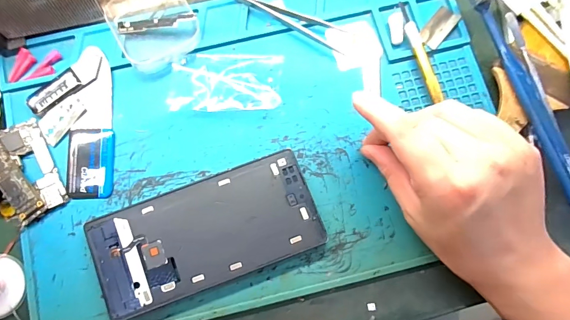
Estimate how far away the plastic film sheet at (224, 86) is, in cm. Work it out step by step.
Edge pixels: (170, 81), (278, 85)
Real size ≈ 8.4 cm
Apparent size = sqrt((278 - 170)^2 + (85 - 81)^2) = 108 px
Focal length ≈ 350 px
Depth = focal length * real size / apparent size = 350 * 8.4 / 108 = 27.2 cm
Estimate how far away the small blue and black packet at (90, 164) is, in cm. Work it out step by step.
Edge pixels: (90, 130), (90, 198)
Real size ≈ 5.3 cm
Apparent size = 198 - 130 = 68 px
Depth = focal length * real size / apparent size = 350 * 5.3 / 68 = 27.3 cm
